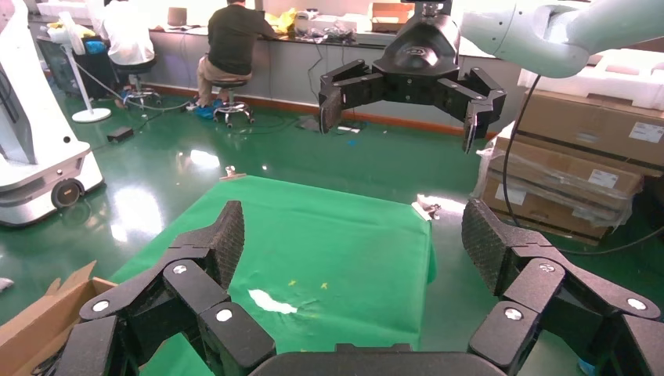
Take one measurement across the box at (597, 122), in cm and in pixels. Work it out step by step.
Real size ≈ 30.7 cm
Endpoints: (589, 160), (603, 98)
Size in pixels = √((603 − 589)² + (160 − 98)²) = 64 px
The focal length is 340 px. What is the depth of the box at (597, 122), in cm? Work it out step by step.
Depth = focal length × real size / size in pixels = 340 × 30.7 / 64 = 163.1 cm
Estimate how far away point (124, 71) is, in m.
3.62
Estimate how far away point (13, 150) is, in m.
1.97
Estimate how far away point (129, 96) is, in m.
3.74
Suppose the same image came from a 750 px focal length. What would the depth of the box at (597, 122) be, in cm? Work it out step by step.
Depth = focal length × real size / size in pixels = 750 × 30.7 / 64 = 359.8 cm
